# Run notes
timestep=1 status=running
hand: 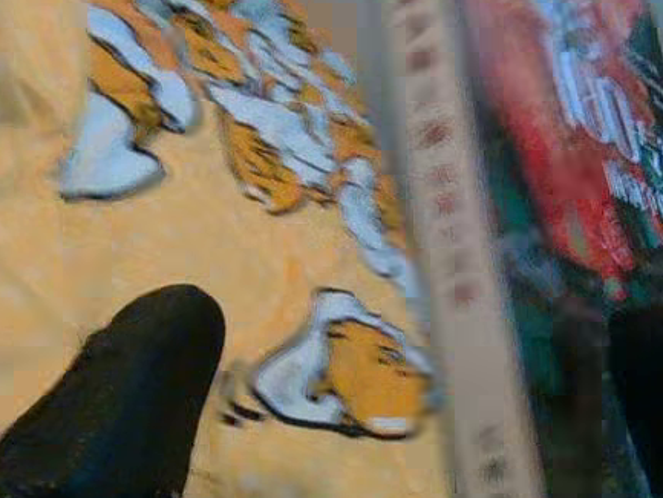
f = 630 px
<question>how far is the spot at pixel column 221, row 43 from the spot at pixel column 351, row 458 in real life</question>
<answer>52.0 cm</answer>
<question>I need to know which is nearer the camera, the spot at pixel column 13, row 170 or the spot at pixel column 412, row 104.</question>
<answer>the spot at pixel column 412, row 104</answer>
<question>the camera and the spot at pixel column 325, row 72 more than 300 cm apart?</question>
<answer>no</answer>
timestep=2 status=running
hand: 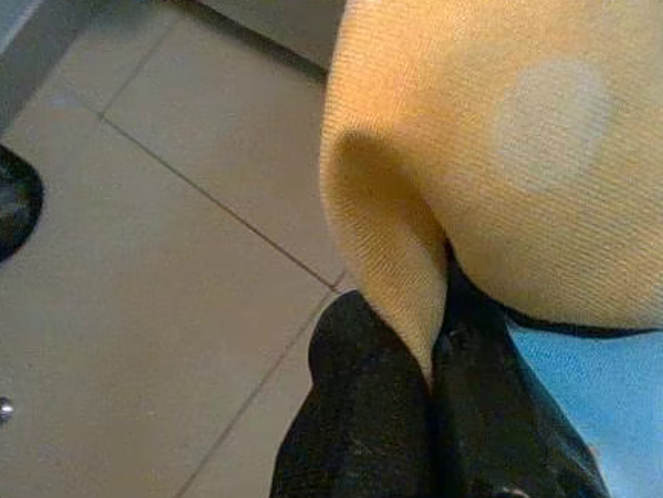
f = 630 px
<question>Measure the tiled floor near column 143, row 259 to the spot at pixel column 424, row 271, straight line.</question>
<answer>89.1 cm</answer>
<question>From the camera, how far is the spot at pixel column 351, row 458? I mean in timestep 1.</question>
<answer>41.9 cm</answer>
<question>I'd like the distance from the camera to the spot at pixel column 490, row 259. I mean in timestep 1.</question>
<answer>8.5 cm</answer>
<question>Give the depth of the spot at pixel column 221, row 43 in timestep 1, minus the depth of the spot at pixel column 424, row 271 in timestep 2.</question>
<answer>66.8 cm</answer>
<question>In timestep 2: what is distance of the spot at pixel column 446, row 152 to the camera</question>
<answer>6.3 cm</answer>
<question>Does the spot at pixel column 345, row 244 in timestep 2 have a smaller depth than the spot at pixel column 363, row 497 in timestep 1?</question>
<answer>yes</answer>
